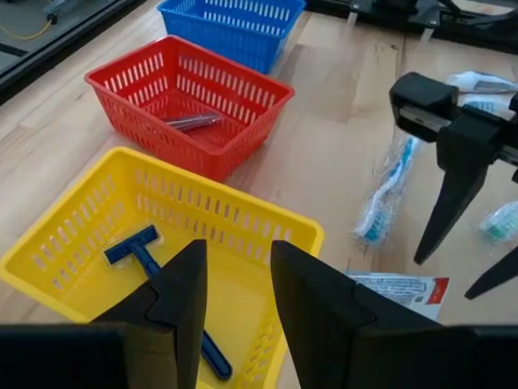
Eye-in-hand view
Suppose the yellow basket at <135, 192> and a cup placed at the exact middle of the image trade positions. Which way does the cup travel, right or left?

Left.

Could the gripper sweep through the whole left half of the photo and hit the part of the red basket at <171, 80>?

Yes.

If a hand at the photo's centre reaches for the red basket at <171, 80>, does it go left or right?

Left.

